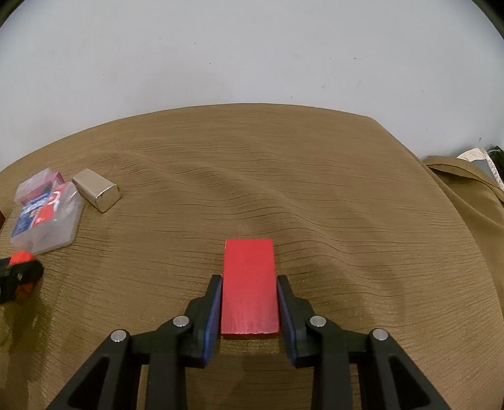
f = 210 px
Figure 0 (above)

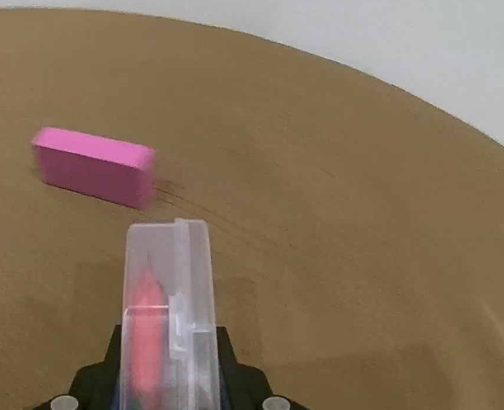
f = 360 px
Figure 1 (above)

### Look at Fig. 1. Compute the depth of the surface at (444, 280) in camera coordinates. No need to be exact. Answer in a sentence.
The surface at (444, 280) sits 18cm from the camera.

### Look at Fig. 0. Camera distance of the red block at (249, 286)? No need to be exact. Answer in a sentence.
The picture puts the red block at (249, 286) at a depth of 10cm.

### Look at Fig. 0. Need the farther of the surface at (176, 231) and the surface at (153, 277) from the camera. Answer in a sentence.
Of the surface at (176, 231) and the surface at (153, 277), the more remote from the camera is the surface at (176, 231).

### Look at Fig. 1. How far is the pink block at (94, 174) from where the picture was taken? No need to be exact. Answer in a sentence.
The camera is separated from the pink block at (94, 174) by 16cm.

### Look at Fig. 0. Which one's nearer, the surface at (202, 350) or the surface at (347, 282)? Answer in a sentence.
Checking the surface at (202, 350) against the surface at (347, 282), the one with less depth is the surface at (202, 350).

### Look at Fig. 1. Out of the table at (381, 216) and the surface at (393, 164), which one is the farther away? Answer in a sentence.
Of the table at (381, 216) and the surface at (393, 164), the camera is farther from the surface at (393, 164).

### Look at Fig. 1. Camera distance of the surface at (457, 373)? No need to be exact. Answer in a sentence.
From where the picture was taken, the surface at (457, 373) is about 14cm away.

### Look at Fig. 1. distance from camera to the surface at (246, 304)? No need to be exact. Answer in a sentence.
By my estimate, the surface at (246, 304) is 15cm from the camera.

